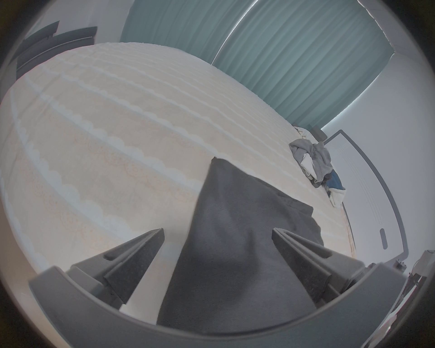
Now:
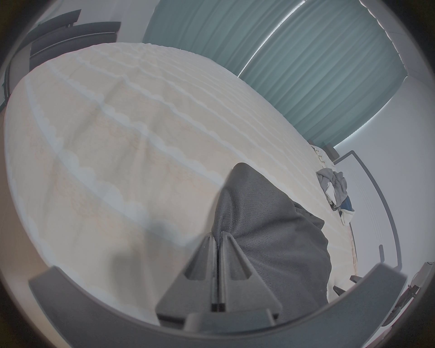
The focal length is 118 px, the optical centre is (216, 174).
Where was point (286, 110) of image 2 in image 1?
[265, 93]
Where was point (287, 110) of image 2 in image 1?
[266, 93]
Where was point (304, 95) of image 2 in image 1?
[282, 76]
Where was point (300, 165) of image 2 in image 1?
[253, 128]
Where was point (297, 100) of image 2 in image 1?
[276, 82]
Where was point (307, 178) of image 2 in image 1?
[264, 142]
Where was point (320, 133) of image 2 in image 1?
[304, 115]
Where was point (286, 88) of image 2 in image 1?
[262, 71]
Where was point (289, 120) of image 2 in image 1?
[270, 104]
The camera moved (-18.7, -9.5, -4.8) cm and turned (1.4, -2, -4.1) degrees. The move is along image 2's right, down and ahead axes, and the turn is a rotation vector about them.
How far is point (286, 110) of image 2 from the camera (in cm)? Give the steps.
In image 1: (265, 93)
Lens distortion: too large to triangulate
Depth ≈ 127.4 cm
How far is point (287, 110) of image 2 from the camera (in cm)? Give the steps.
In image 1: (266, 93)
Lens distortion: too large to triangulate
Depth ≈ 127.1 cm
